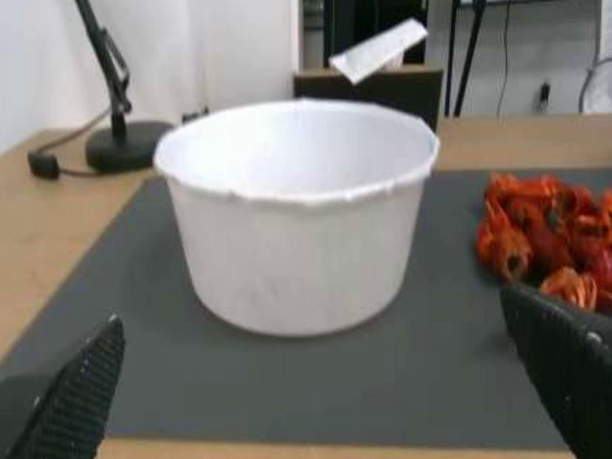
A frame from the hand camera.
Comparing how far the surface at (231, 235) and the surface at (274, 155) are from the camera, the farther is the surface at (274, 155).
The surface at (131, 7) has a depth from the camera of 83.4 cm.
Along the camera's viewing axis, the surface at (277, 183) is 50.2 cm out.
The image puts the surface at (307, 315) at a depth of 33.2 cm.
